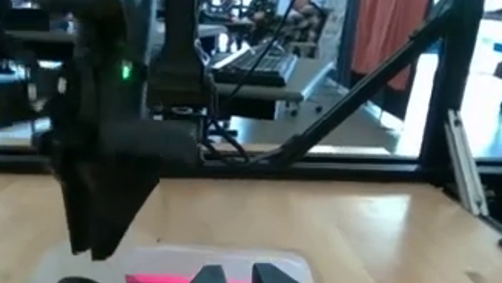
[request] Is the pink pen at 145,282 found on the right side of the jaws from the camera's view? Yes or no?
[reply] no
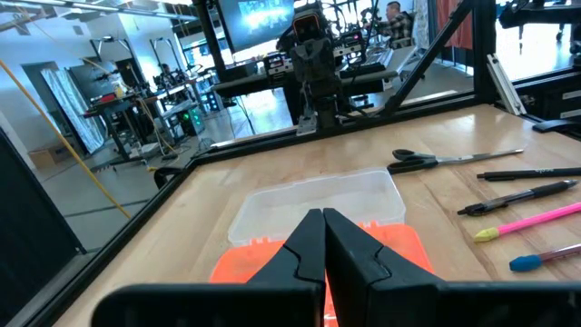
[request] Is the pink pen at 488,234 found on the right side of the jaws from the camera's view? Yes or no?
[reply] yes
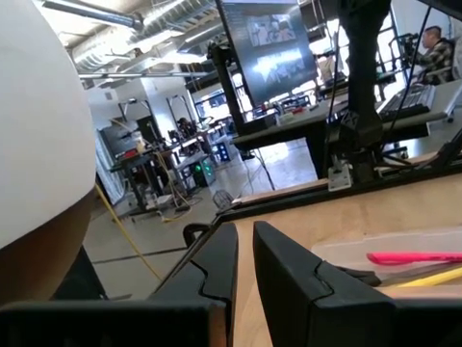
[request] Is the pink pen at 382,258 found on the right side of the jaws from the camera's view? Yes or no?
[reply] yes
